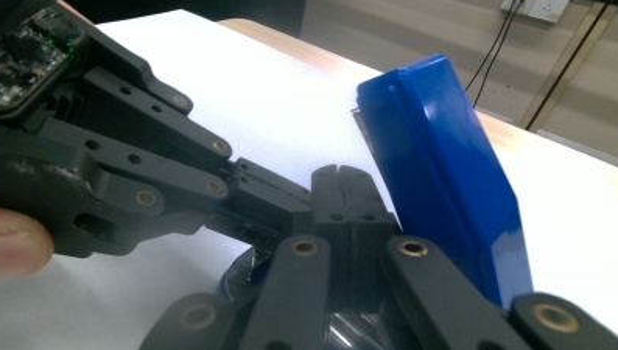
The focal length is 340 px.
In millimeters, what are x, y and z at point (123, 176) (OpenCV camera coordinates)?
(-47, 0, 85)

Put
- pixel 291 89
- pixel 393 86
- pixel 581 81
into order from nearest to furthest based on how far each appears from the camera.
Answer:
pixel 393 86 → pixel 291 89 → pixel 581 81

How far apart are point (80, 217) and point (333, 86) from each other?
0.263 metres

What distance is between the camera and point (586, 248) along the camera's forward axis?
0.632 ft

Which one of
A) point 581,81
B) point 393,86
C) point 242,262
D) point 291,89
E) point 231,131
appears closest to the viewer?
point 393,86

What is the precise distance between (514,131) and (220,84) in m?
0.290

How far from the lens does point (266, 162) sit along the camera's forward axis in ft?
0.717

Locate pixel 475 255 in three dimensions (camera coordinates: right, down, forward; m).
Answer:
(0.034, 0.016, 0.068)

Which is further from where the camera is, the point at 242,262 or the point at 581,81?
the point at 581,81

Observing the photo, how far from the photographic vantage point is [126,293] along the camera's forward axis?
0.466 feet

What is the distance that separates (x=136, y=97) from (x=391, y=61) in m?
1.408

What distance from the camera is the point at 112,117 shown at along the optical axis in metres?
0.105

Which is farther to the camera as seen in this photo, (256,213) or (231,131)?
(231,131)

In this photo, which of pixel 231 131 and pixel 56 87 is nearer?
pixel 56 87

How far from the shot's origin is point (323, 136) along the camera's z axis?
0.819 feet

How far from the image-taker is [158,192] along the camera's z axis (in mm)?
87

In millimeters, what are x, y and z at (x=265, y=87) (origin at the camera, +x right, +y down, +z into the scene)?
(-38, -77, 297)

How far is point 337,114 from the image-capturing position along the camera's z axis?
27.5 cm

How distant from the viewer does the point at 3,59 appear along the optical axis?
80 millimetres

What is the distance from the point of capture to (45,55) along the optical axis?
88 millimetres

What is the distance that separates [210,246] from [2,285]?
8.3 cm

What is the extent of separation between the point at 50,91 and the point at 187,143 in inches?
1.51

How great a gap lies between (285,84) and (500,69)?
1.165 metres
